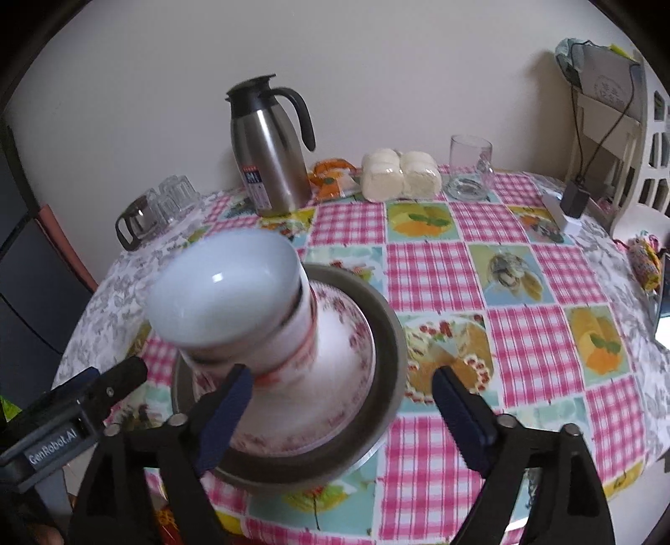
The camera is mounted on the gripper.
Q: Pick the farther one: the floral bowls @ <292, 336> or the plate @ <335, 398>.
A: The plate.
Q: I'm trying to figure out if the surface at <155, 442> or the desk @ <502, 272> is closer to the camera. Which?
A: The surface at <155, 442>.
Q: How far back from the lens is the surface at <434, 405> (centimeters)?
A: 22.1cm.
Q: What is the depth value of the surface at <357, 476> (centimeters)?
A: 18.9cm.
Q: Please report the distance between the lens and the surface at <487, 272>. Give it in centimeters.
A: 30.9cm.
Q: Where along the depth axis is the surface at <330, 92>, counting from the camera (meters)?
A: 0.442m.
